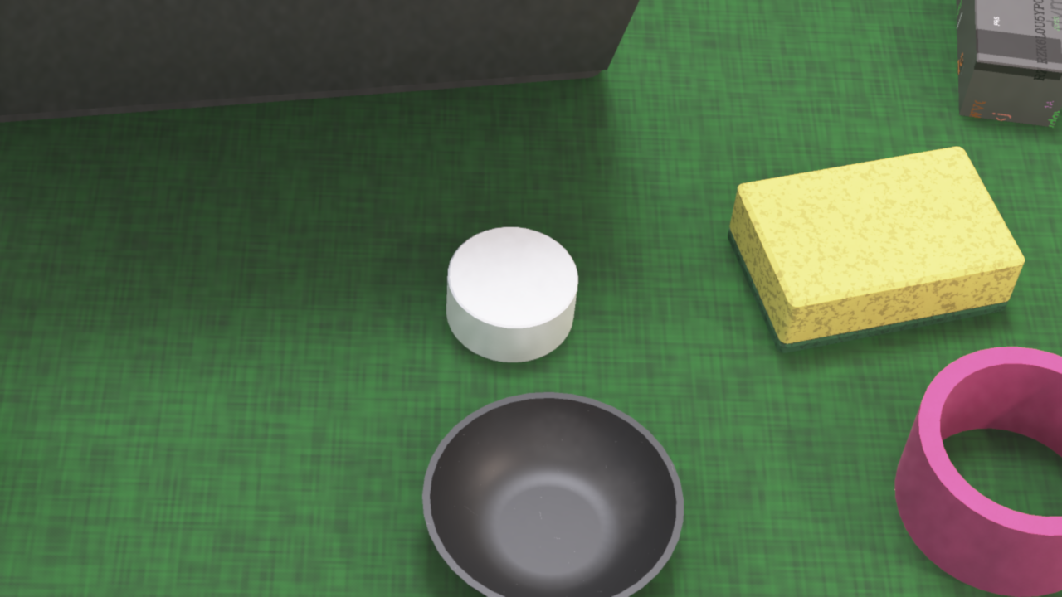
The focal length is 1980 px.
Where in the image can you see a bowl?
(552,499)

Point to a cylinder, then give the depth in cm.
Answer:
(511, 294), 86.6 cm

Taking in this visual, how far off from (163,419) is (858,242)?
31.6 centimetres

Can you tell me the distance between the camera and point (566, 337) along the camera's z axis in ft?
2.906

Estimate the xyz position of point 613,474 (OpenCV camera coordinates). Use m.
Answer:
(0.035, 0.074, 0.831)

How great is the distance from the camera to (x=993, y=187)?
3.149 feet

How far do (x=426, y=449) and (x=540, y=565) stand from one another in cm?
7.5

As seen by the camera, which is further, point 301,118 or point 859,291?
point 301,118

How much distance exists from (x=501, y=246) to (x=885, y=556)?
0.216 meters

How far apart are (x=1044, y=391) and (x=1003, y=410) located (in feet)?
0.075

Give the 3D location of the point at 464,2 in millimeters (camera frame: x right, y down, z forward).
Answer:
(-29, -131, 873)

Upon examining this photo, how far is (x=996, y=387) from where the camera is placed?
2.773 ft

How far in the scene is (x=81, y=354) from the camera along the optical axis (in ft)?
2.837

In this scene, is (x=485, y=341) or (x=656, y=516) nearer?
(x=656, y=516)

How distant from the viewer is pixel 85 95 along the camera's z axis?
3.044ft

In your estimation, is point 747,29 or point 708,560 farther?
point 747,29

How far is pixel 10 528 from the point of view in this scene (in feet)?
2.651

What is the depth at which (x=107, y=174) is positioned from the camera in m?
0.930

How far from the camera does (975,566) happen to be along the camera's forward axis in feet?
2.652
